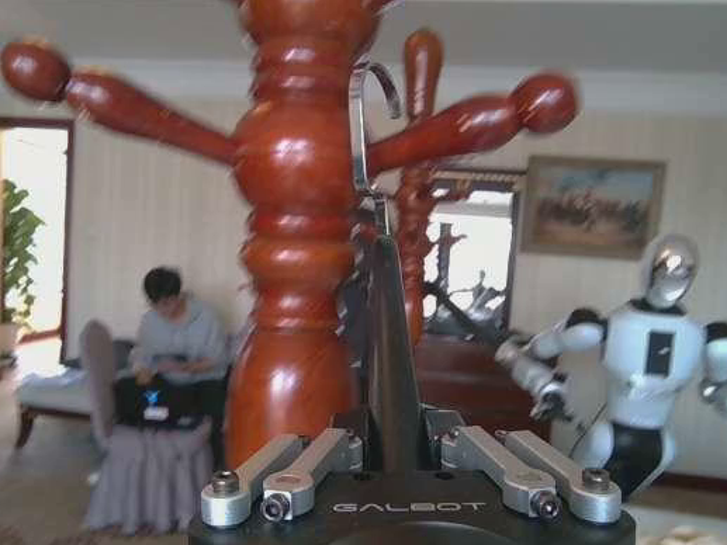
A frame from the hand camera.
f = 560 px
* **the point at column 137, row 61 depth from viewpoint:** 3.8 m
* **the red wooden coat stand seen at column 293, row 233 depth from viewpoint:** 0.3 m
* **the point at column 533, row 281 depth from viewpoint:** 3.5 m
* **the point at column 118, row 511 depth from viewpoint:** 2.4 m
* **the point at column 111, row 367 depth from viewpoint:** 2.6 m
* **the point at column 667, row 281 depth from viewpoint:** 1.7 m
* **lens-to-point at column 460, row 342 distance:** 3.1 m
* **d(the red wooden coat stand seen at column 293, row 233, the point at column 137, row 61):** 4.1 m
